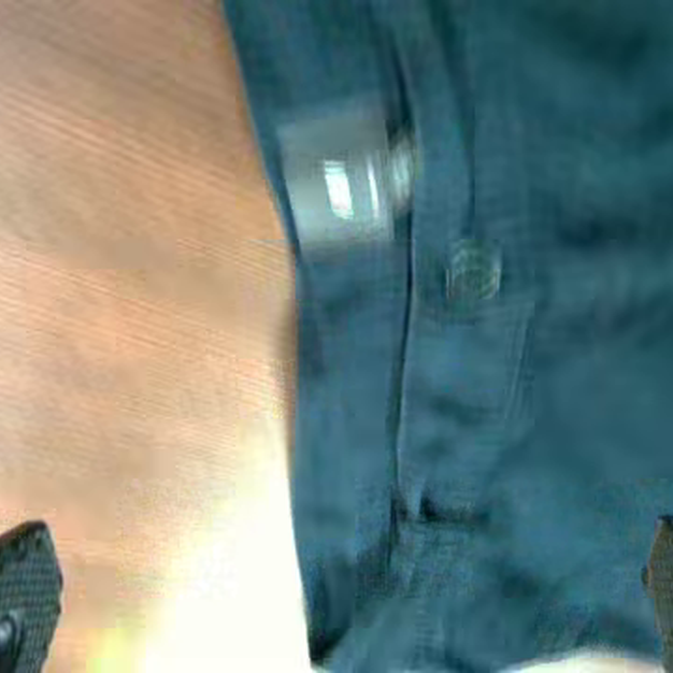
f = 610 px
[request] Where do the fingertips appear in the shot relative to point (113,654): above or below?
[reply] Above
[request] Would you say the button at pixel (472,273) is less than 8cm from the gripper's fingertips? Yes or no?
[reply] No
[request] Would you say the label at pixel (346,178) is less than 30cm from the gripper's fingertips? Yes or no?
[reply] Yes
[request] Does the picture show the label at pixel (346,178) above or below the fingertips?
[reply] Above
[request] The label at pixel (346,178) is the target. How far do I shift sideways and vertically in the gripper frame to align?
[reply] 0.3cm left, then 3.5cm up
